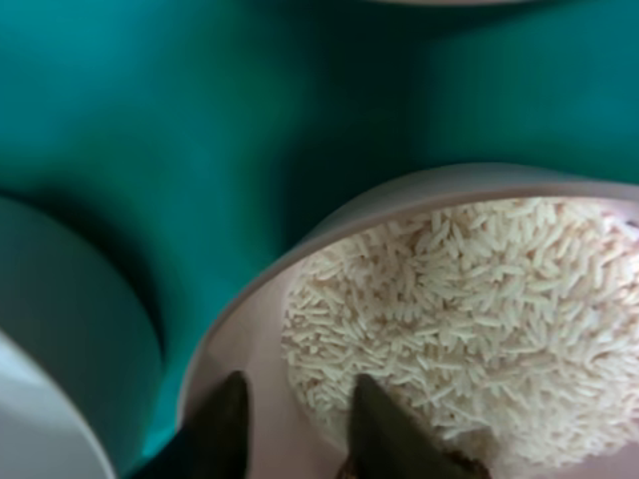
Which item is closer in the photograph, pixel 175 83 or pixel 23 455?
pixel 175 83

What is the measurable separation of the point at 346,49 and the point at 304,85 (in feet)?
0.04

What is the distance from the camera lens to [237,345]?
0.09m

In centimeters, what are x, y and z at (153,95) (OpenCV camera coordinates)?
(-4.0, -3.5, 10.2)

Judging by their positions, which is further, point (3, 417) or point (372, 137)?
point (3, 417)

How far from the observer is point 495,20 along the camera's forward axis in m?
0.09

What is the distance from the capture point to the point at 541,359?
4.05 inches

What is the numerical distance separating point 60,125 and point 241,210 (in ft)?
0.17

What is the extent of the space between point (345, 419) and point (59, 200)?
0.332ft

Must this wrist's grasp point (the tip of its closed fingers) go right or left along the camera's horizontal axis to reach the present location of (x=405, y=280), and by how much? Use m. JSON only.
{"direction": "right", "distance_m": 0.025}

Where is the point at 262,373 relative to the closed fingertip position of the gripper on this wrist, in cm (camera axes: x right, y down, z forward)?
(-1.0, -0.1, 1.4)

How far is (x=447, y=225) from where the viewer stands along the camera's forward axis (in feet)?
0.32

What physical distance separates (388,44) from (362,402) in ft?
0.23

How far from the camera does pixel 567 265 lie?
0.10 metres

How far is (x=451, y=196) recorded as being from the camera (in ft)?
0.28

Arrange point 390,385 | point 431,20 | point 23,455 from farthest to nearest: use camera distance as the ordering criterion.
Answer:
point 23,455 → point 390,385 → point 431,20

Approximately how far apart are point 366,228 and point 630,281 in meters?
0.06

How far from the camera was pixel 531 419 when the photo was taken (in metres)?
0.11

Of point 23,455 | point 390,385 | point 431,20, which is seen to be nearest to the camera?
point 431,20

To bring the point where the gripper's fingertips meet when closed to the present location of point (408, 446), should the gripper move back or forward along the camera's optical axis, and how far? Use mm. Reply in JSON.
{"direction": "back", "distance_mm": 32}

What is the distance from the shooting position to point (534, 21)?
0.09 m

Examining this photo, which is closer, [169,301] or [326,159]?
[326,159]

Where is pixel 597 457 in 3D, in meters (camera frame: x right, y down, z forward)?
(0.070, 0.055, 0.112)

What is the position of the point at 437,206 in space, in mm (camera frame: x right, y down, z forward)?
(24, -7, 89)

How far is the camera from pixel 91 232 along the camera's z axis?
0.398 ft

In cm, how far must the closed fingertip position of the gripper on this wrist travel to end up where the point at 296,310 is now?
2.5

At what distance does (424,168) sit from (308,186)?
2.8 cm
